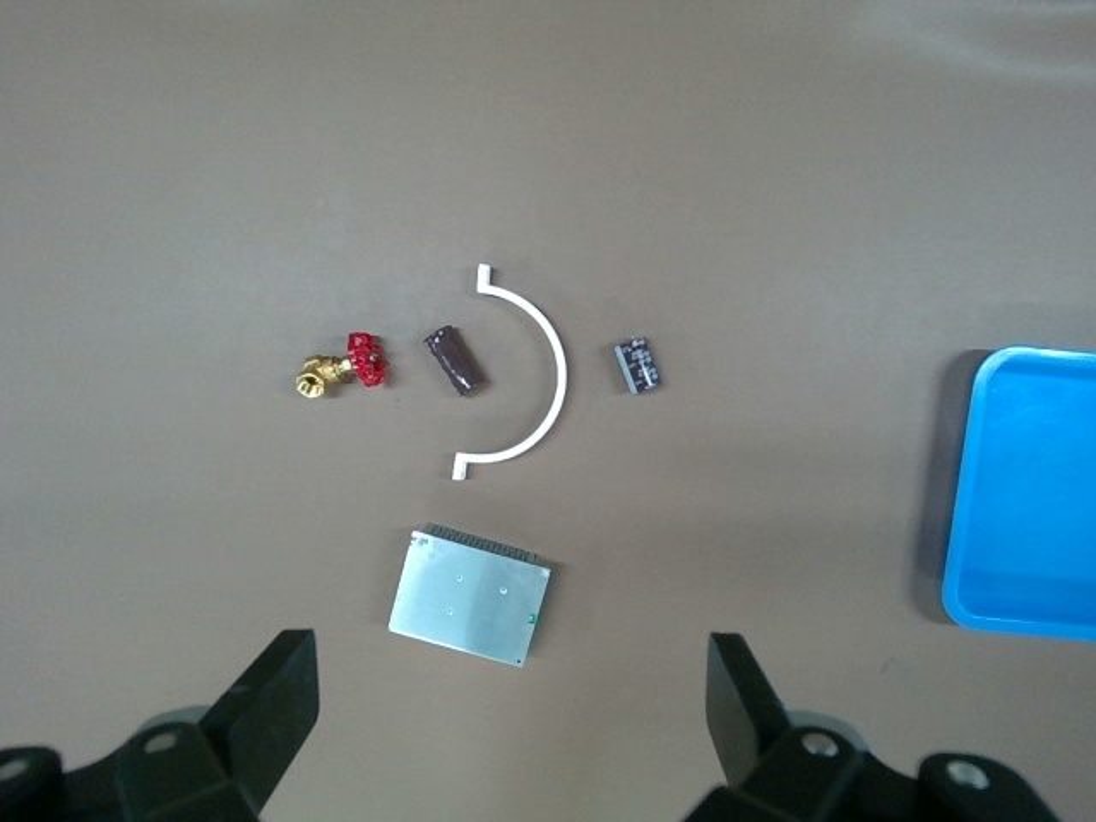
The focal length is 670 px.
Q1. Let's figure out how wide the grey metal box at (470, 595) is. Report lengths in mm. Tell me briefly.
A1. It's about 128 millimetres across.

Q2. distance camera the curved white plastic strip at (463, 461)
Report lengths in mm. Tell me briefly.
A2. Roughly 607 millimetres from the viewpoint.

